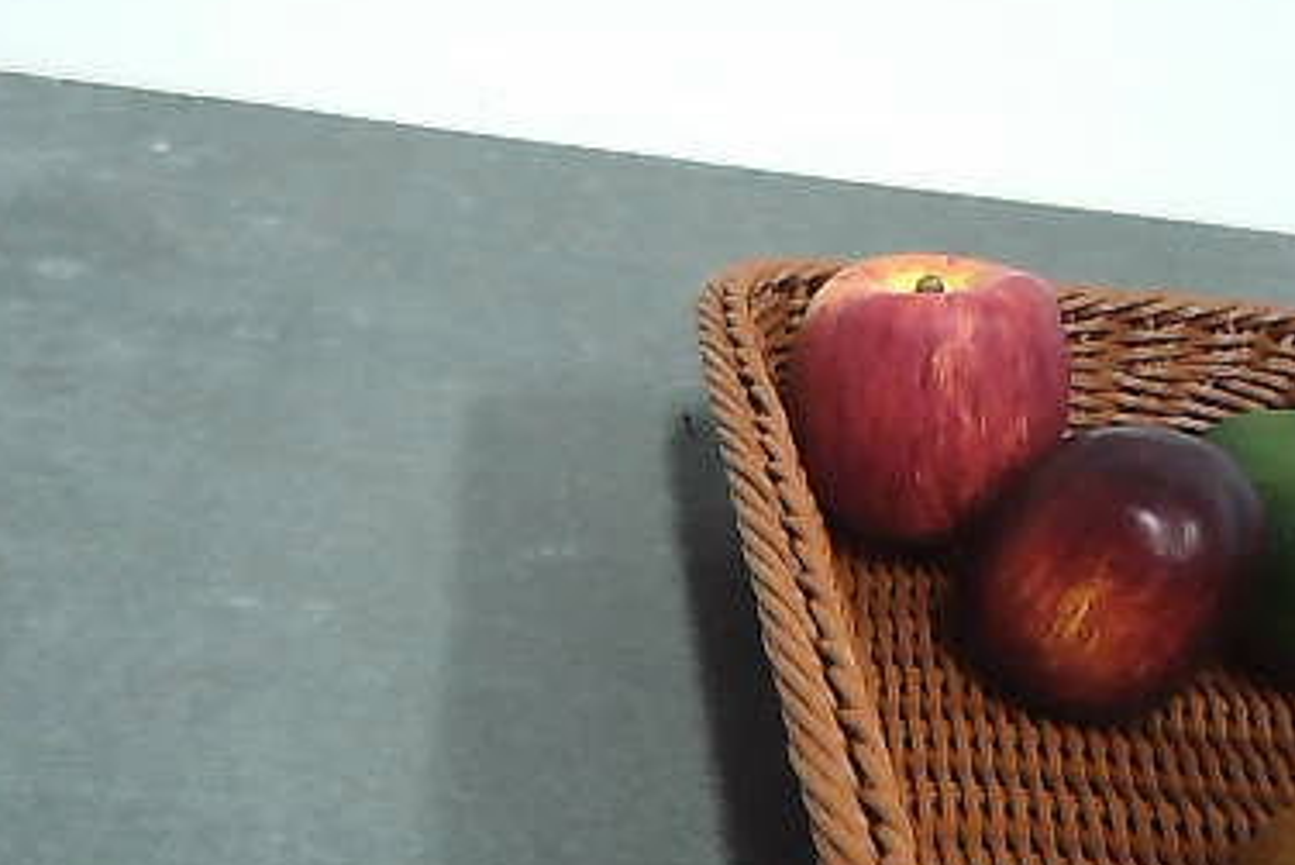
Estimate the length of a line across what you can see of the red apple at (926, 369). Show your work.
Actual size: about 7.2 cm
Edge pixels: (926, 256), (926, 539)
Apparent size = 539 - 256 = 283 px
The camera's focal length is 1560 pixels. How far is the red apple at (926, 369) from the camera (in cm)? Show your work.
Distance = focal length * actual size / apparent size = 1560 * 7.2 / 283 = 39.7 cm
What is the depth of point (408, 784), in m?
0.326
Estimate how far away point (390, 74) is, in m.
0.706
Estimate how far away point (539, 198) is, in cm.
65.9
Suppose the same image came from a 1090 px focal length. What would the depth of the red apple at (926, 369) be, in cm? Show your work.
Distance = focal length * actual size / apparent size = 1090 * 7.2 / 283 = 27.7 cm
